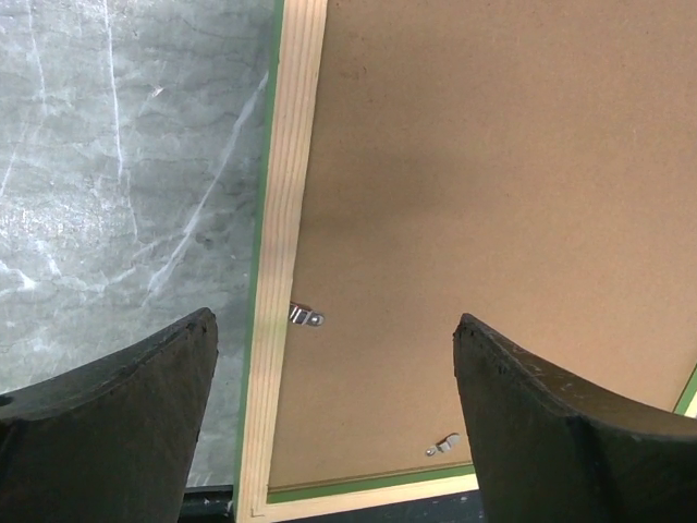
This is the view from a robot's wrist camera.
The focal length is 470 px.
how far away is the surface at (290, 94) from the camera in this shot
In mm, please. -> 175
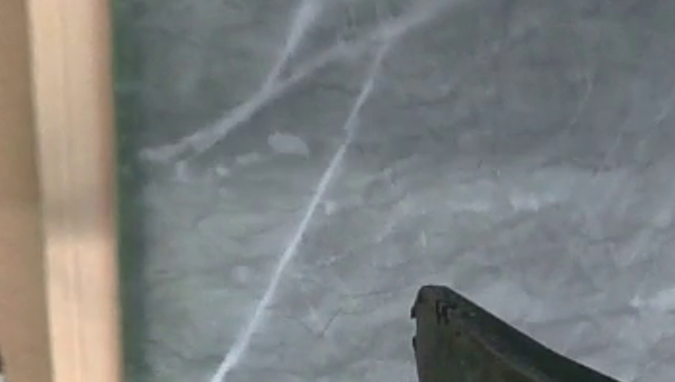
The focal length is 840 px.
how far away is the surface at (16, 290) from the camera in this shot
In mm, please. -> 188
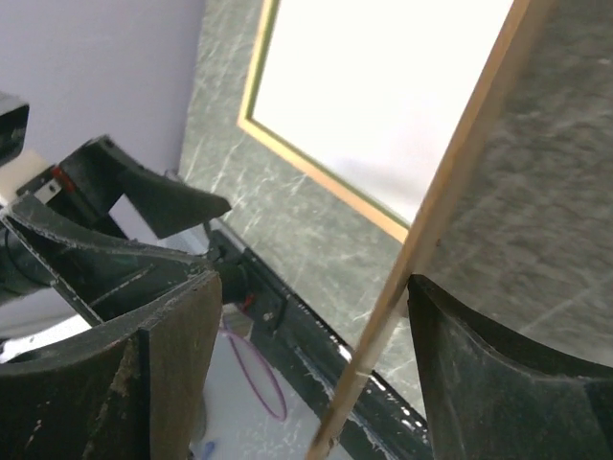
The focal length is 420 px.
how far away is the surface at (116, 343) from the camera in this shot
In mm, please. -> 83
